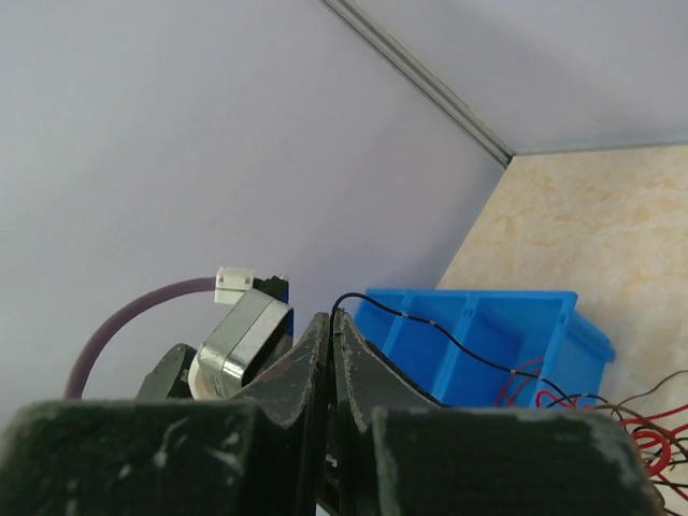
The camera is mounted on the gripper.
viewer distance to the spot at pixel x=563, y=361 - 477 millimetres
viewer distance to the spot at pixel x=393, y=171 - 857 millimetres
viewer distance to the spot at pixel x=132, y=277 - 721 millimetres
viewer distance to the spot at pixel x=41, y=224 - 659 millimetres
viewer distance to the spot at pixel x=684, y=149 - 583 millimetres
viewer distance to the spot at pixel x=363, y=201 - 847 millimetres
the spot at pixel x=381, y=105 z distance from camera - 822 millimetres
